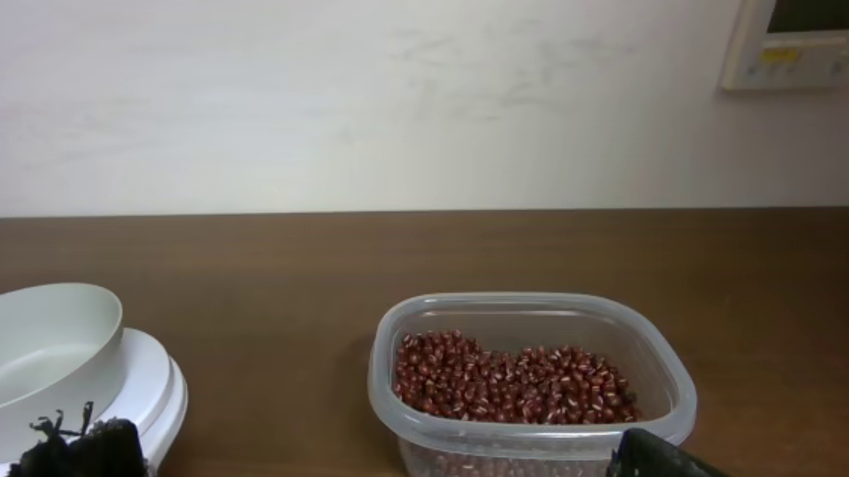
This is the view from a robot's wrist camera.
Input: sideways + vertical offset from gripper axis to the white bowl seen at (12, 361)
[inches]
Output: Move the gripper 9.5 in to the left and 4.5 in down.
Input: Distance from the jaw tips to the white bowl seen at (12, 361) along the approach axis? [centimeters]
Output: Close to 19.0 cm.
